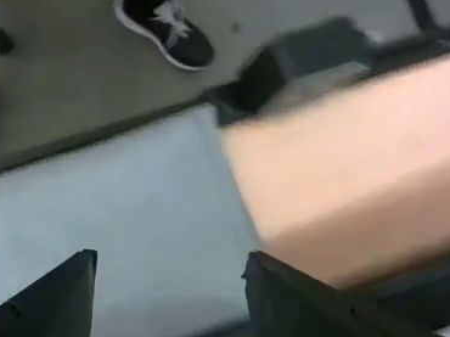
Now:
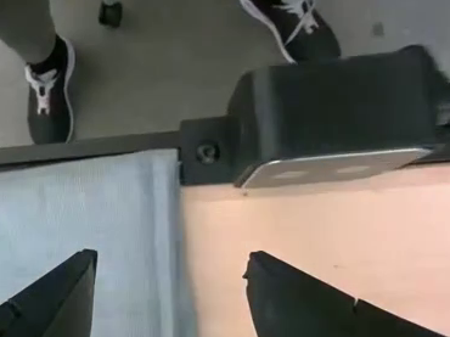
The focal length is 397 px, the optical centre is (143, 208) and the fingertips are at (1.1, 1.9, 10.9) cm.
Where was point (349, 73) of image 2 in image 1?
[315, 36]
